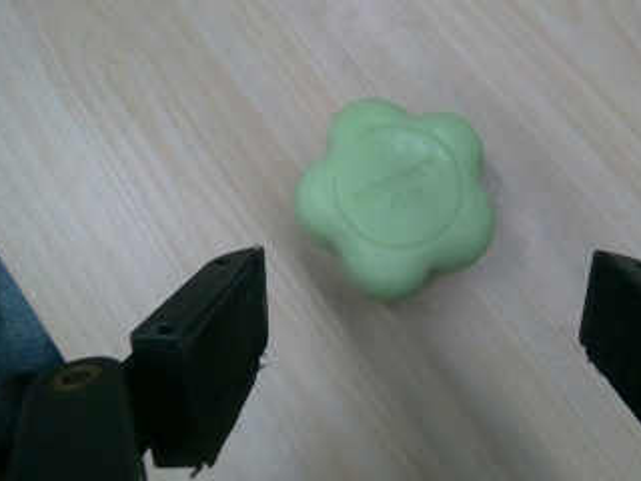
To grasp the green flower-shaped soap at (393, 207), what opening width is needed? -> approximately 6.1 cm
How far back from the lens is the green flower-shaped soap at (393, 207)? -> approximately 13.1 cm
